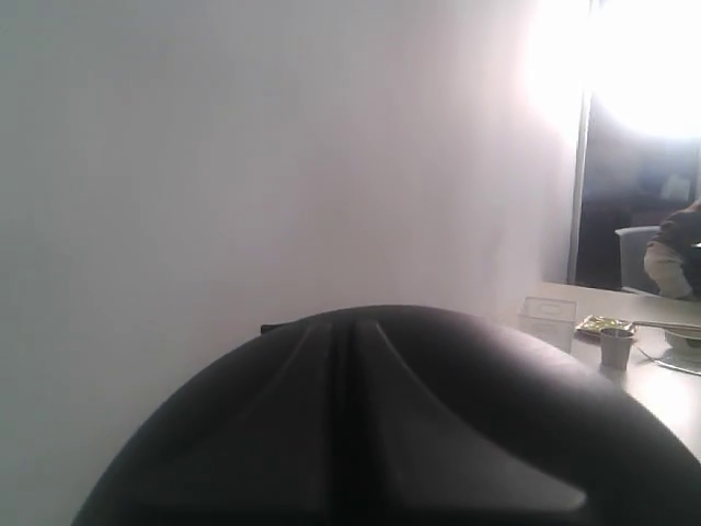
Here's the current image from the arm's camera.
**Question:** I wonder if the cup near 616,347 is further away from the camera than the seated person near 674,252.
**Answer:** No

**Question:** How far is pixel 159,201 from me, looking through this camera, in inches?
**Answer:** Approximately 21.2 inches

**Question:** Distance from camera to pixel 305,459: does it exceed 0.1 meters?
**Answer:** No

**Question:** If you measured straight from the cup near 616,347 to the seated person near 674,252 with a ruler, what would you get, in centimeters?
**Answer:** Approximately 64.5 centimeters

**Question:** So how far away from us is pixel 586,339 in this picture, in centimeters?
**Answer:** Approximately 143.3 centimeters

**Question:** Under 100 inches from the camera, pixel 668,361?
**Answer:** Yes

